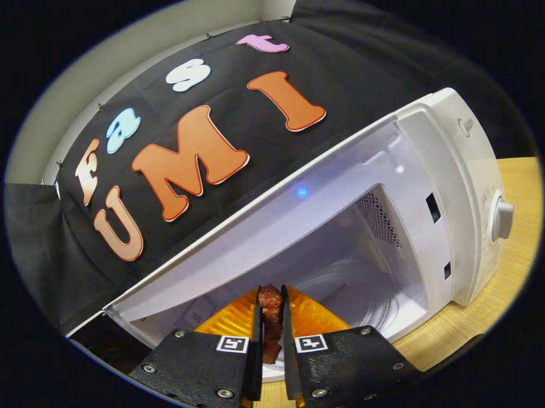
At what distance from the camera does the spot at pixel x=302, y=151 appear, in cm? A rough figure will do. 51
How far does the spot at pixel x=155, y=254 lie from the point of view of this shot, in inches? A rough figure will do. 20
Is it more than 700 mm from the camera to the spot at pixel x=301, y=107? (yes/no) No
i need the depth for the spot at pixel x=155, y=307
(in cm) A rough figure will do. 9
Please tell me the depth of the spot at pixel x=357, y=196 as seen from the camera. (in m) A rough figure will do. 0.09
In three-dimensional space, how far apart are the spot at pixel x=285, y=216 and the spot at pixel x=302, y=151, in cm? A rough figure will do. 46
